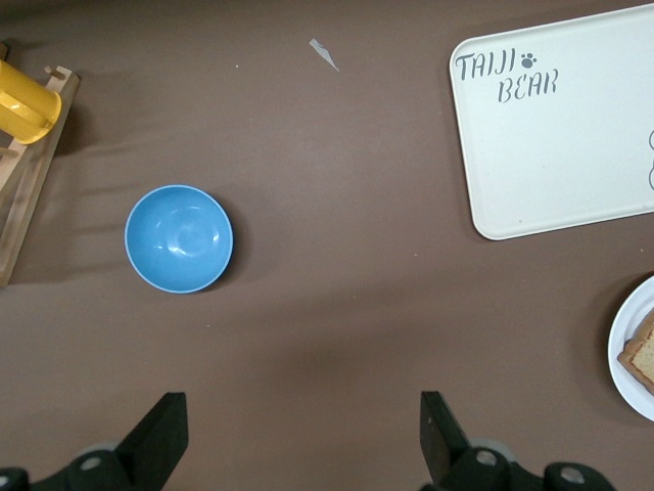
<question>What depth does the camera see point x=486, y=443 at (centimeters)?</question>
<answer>around 55.2 cm</answer>
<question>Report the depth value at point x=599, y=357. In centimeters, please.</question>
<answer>around 54.5 cm</answer>
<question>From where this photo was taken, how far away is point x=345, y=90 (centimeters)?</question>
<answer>around 52.0 cm</answer>
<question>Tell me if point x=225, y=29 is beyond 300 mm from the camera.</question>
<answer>yes</answer>
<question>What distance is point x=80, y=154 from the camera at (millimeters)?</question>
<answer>around 528 mm</answer>
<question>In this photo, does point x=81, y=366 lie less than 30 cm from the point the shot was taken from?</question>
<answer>no</answer>
